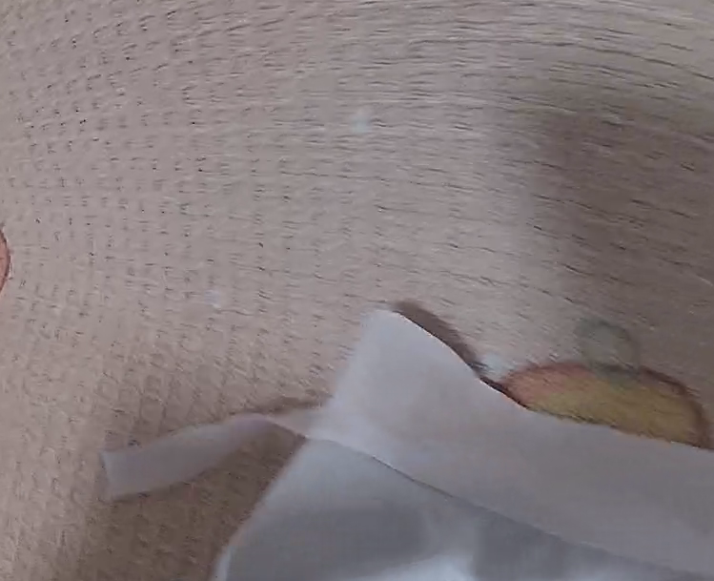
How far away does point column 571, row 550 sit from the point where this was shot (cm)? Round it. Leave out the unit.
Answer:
13
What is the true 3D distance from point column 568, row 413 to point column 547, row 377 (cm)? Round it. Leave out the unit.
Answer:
1
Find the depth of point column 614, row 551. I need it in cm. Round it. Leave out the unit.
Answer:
13
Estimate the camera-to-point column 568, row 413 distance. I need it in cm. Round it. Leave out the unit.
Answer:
13
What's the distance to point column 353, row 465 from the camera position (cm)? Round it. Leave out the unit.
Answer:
15
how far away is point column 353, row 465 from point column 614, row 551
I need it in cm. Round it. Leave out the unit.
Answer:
7
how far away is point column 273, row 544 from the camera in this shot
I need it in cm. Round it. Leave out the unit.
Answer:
14
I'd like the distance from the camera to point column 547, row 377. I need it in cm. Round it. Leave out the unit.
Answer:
14
